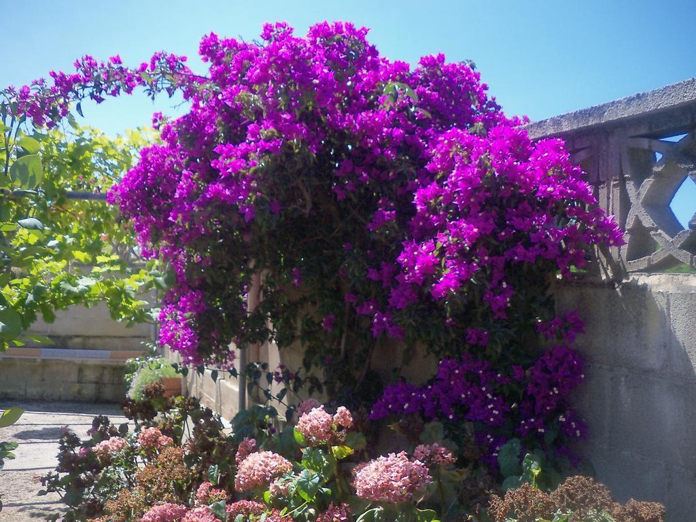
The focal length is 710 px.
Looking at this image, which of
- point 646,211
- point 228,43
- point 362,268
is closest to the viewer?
point 646,211

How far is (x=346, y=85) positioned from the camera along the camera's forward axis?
3.46 m

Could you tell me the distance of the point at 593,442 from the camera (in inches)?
105

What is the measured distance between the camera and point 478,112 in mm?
3664

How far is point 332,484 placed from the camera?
2748mm

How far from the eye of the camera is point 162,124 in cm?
416

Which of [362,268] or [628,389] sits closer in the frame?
[628,389]

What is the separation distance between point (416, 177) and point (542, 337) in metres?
0.92

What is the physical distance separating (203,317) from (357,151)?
1.35m

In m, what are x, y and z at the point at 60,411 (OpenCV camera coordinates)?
(-4.34, 2.28, 10.70)

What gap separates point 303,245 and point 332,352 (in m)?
0.63

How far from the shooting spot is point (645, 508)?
6.00ft

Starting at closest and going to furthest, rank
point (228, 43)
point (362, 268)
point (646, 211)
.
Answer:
point (646, 211) < point (362, 268) < point (228, 43)

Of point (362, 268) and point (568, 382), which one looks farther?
point (362, 268)

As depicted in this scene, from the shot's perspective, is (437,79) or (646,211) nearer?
(646,211)

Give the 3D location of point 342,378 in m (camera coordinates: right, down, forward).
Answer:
(-0.03, 0.64, 3.87)

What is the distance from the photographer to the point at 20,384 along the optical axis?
11719 millimetres

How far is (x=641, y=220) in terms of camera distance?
2506 millimetres

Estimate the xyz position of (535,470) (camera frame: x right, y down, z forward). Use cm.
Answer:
(61, 68, 230)

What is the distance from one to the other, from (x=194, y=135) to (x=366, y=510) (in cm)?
210

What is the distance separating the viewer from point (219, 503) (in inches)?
113

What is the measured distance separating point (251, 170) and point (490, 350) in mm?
1296

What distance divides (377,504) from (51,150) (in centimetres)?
397
